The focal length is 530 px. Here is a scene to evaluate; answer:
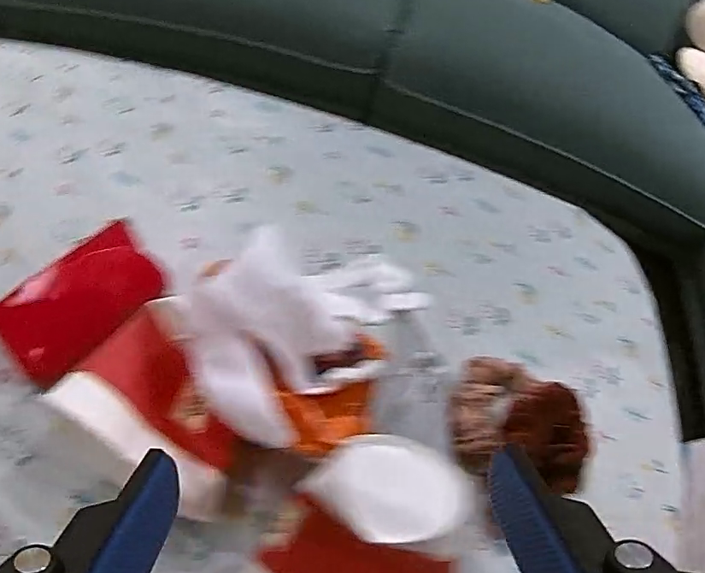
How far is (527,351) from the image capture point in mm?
335

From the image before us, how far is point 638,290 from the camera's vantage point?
416 millimetres

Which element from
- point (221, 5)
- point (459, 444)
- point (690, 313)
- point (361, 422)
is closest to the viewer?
point (361, 422)

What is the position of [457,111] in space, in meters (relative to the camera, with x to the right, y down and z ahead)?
(0.159, -0.263, 0.752)

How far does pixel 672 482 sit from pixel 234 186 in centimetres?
37.2

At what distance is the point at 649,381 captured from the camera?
0.354m

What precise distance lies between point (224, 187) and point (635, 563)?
326 mm

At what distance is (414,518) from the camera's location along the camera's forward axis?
16.5 cm

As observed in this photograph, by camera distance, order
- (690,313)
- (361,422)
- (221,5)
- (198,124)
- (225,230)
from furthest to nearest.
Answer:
(690,313), (221,5), (198,124), (225,230), (361,422)

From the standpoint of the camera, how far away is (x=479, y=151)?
31.73 inches

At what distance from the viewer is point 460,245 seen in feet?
1.232

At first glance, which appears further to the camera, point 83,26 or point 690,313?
point 690,313

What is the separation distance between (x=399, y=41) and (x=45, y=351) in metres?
0.677

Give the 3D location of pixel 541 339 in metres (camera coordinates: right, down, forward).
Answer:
(0.130, 0.035, 0.346)

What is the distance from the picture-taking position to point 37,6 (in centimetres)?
65.9

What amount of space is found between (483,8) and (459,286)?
69.7 cm

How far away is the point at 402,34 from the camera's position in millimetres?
727

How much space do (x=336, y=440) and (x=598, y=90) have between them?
80.9cm

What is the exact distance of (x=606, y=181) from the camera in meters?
0.799

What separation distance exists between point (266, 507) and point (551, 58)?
826 mm

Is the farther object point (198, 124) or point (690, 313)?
point (690, 313)

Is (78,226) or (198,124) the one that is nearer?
(78,226)

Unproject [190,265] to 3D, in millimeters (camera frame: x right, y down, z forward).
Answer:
(-96, -13, 300)
